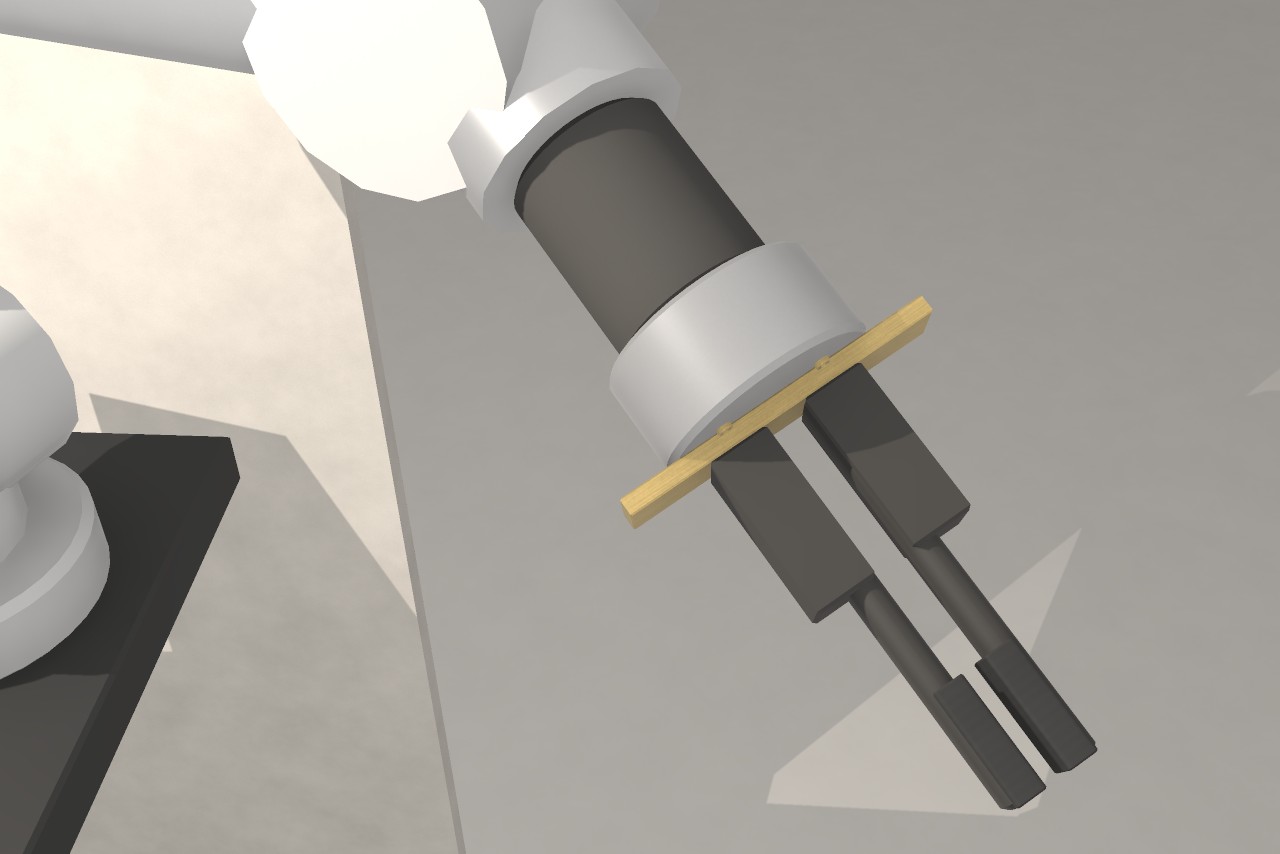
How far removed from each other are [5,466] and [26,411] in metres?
0.023

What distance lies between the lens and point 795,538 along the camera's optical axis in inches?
16.56

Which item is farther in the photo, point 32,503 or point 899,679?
point 899,679

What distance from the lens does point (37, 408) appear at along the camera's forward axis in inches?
23.73

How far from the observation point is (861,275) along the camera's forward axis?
2.380m

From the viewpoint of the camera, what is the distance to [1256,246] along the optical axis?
240.9 centimetres

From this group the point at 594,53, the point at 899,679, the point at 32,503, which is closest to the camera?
the point at 594,53

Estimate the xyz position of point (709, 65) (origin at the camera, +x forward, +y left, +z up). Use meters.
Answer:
(2.989, -0.137, 0.711)

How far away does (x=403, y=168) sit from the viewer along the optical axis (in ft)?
1.534

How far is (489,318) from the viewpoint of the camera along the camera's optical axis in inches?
91.33

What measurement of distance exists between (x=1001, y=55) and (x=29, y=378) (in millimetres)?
2662

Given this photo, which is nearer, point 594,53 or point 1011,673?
point 1011,673

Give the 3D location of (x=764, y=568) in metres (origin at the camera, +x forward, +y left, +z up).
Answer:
(1.871, -0.153, -0.174)

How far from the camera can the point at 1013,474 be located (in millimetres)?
1994

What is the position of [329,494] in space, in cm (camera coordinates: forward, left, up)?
(103.4, 21.1, -4.6)

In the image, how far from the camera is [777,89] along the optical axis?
9.505 feet

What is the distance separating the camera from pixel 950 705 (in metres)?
0.407

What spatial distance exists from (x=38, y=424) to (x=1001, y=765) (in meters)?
0.404

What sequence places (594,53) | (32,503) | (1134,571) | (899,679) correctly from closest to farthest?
(594,53) → (32,503) → (899,679) → (1134,571)

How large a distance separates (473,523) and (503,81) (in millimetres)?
1549

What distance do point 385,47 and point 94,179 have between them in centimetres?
51.5

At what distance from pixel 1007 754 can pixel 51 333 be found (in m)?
0.752

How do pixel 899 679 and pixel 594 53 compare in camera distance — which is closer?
pixel 594 53
